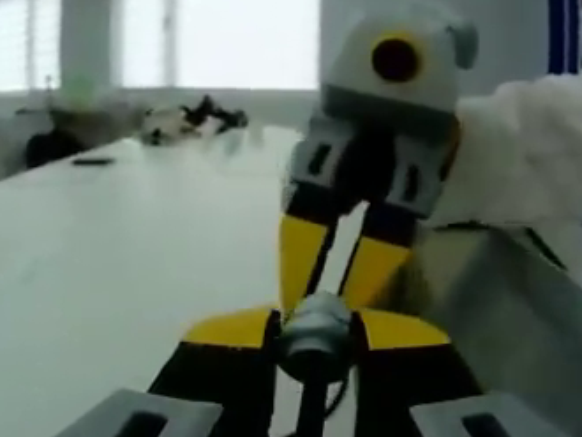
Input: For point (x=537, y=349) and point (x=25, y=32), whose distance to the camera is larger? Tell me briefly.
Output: That would be point (x=25, y=32).
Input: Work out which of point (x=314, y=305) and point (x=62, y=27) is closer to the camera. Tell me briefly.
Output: Point (x=314, y=305) is the nearer one.
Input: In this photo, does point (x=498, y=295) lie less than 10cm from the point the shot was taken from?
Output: No.
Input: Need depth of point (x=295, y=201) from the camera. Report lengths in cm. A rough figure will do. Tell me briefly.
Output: It's about 18cm away.
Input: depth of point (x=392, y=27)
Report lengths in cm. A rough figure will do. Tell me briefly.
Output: The depth is 17cm.
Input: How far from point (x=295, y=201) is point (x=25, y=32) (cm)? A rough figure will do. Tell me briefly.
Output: Roughly 383cm in a straight line.
